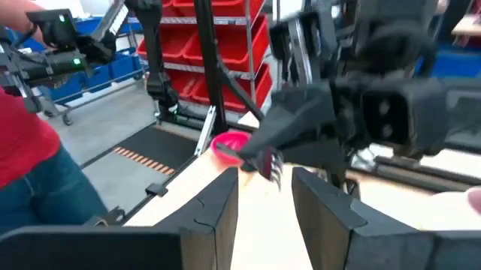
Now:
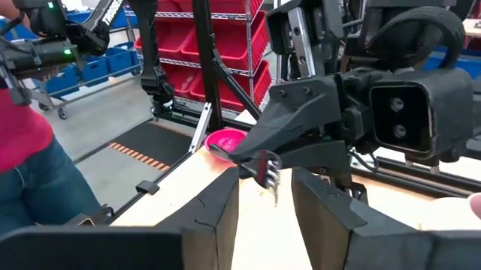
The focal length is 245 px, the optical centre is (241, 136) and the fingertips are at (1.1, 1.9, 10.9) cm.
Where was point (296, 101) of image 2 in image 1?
[296, 104]
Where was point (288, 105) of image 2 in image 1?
[289, 108]
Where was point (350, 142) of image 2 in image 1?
[344, 140]
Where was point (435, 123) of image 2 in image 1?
[416, 123]
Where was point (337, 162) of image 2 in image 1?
[332, 158]
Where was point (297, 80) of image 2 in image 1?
[297, 88]
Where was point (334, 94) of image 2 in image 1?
[329, 98]
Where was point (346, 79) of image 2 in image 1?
[340, 86]
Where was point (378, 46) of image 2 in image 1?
[366, 55]
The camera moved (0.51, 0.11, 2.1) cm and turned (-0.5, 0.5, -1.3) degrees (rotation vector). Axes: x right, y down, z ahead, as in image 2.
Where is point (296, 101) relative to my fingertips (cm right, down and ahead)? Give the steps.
In image 1: (296, 104)
Lens distortion: small
Corrected for the turn = (296, 104) rotated by (0.5, -0.5, 1.3) degrees = (295, 103)
Parallax in y = 103 - 101 = 2 px, too small to triangulate
Estimated depth ≈ 17.2 cm
Right of the camera = (x - centre x) * depth / focal length = (296 - 241) * 17.2 / 245 = 3.9 cm
Down from the camera = (y - centre y) * depth / focal length = (101 - 136) * 17.2 / 245 = -2.5 cm
Offset = (right, down, depth) - fingertips = (3.9, -2.5, 17.2) - (1.1, 1.9, 10.9) = (2.8, -4.4, 6.3) cm
Between the fingers? no
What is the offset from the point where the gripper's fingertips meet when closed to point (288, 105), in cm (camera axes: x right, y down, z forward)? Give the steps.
In image 1: (289, 108)
Lens distortion: small
Corrected for the turn = (289, 108) rotated by (0.5, -0.5, 1.3) degrees = (287, 107)
Parallax in y = 107 - 105 = 2 px, too small to triangulate
Estimated depth ≈ 17.8 cm
Right of the camera = (x - centre x) * depth / focal length = (288 - 241) * 17.8 / 245 = 3.4 cm
Down from the camera = (y - centre y) * depth / focal length = (105 - 136) * 17.8 / 245 = -2.3 cm
Offset = (right, down, depth) - fingertips = (3.4, -2.3, 17.8) - (1.1, 1.9, 10.9) = (2.3, -4.2, 6.9) cm
Between the fingers? no
